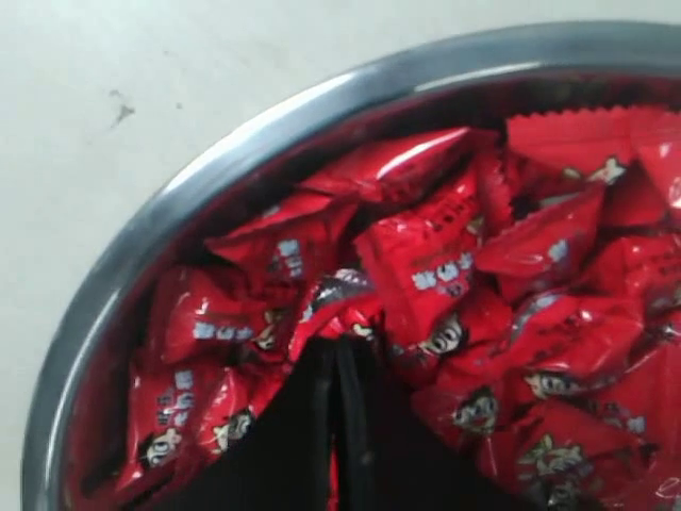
How far does the camera sit from pixel (416, 470)? Answer: Pixel (416, 470) sits about 68 millimeters away.
From the camera, how far is pixel (383, 102)? Answer: Close to 95 millimeters.
i need the depth for pixel (227, 465) Answer: Estimated at 68 millimeters.
Between pixel (227, 465) and pixel (252, 16), how far is it? Answer: I get 101 millimeters.
In this picture, how far from the camera is pixel (154, 219)? Answer: Approximately 101 millimeters.
the depth at pixel (646, 325)? Answer: Estimated at 119 millimeters.
How far away does pixel (252, 16) sit from the point where this was shot? Answer: 127 millimeters.
What's the distance to pixel (209, 266) from the camera position? Answer: 119 millimeters or so.
